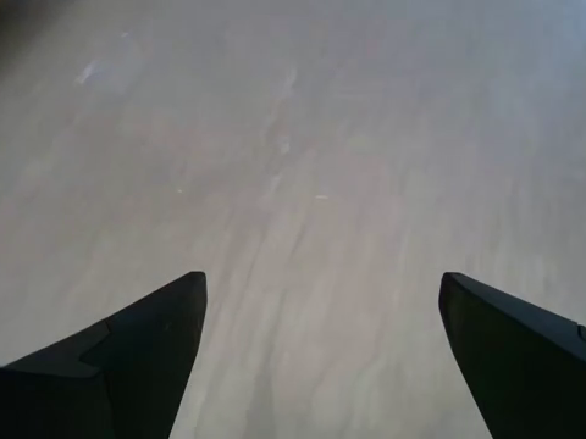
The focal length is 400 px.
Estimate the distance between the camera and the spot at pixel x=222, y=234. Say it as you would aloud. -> seven inches
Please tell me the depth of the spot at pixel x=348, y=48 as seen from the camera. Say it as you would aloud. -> ten inches
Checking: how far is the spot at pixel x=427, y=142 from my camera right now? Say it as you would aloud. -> eight inches
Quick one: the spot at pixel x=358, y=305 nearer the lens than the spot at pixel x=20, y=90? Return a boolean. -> true
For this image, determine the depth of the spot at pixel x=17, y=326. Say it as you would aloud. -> seven inches
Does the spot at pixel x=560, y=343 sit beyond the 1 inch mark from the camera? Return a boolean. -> true
